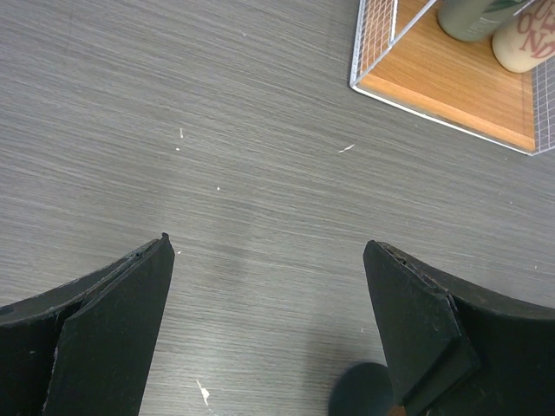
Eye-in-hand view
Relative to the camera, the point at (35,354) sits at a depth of 6.2 centimetres.
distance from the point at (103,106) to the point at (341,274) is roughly 29.0 centimetres
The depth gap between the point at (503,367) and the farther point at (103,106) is 25.9 centimetres.
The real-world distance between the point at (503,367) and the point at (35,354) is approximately 8.7 centimetres.
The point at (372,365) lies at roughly 34.7 centimetres from the camera.
